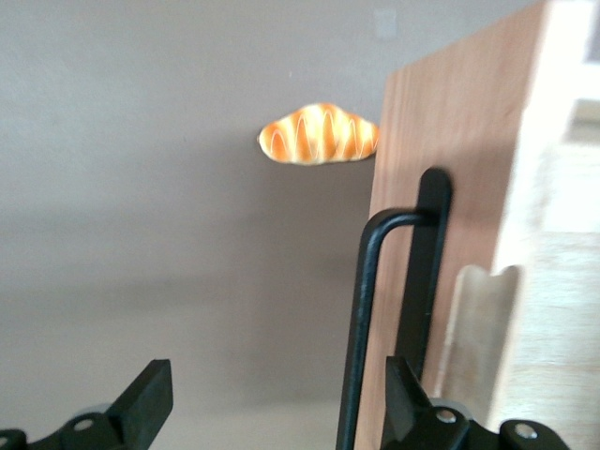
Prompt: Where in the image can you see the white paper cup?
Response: no white paper cup in this image

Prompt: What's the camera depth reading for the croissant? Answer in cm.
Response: 37.7 cm

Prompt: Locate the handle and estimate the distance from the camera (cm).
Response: [360, 319], 17.9 cm

